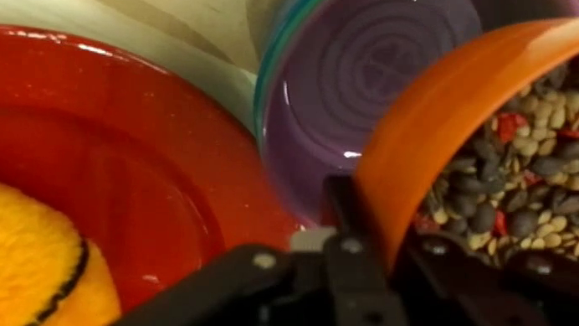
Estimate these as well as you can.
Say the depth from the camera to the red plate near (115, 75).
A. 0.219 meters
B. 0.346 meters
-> A.
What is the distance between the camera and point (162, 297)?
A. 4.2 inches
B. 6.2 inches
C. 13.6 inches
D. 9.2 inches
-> A.
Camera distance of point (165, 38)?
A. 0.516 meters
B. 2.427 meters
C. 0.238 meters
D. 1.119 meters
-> C.
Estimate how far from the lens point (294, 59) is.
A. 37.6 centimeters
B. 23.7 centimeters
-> B.
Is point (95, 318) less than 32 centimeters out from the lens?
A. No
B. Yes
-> B.
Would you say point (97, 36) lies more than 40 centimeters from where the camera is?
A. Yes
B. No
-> B.
